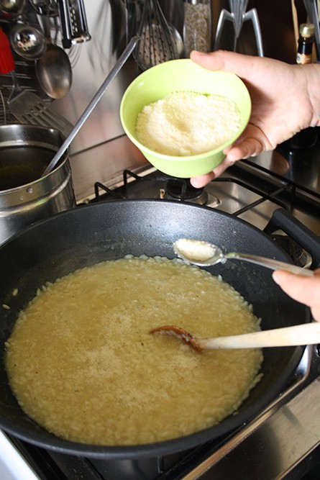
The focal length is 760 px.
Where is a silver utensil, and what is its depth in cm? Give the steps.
Location: (92, 103)
Edges: (43, 175), (136, 36)
Apparent span = √((136 − 43)² + (175 − 36)²) = 167 px
Actual span ≈ 20.9 cm
Depth = focal length × actual span ÷ apparent span = 760 × 20.9 ÷ 167 = 95.1 cm
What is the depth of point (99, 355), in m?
0.917
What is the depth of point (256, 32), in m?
1.269
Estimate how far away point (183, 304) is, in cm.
99.1
